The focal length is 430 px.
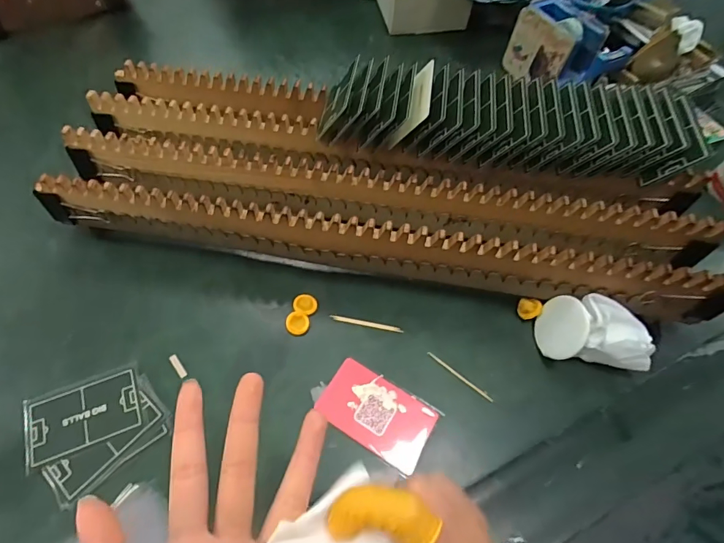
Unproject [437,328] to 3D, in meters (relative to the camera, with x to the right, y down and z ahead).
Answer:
(0.066, 0.051, 0.391)

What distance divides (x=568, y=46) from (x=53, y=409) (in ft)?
2.05

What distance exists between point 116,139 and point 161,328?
0.593 ft

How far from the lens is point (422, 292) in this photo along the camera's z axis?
405 mm

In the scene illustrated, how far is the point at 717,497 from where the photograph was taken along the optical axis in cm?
104.0

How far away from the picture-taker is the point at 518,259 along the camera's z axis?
354mm

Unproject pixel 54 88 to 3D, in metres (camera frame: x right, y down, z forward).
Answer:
(-0.389, -0.232, 0.514)

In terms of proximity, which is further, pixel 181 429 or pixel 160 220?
pixel 160 220

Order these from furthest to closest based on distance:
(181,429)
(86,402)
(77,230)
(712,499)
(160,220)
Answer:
(712,499) → (77,230) → (160,220) → (86,402) → (181,429)

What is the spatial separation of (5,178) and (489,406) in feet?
1.76

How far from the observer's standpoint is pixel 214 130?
41.9 cm

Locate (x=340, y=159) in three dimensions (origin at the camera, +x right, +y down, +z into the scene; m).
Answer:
(-0.023, -0.111, 0.430)

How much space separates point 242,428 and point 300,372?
0.14m

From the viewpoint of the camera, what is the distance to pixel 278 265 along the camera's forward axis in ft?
1.35

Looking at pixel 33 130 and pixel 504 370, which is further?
pixel 33 130

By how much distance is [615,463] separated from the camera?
0.36 meters

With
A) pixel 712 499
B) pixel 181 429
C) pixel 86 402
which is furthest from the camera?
pixel 712 499

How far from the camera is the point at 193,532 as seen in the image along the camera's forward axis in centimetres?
19.7

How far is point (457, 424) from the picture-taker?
0.35m

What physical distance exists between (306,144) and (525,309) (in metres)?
0.25

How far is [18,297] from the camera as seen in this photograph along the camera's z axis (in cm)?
36.8

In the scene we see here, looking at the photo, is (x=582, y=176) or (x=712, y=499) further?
(x=712, y=499)

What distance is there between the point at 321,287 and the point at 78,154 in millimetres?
267
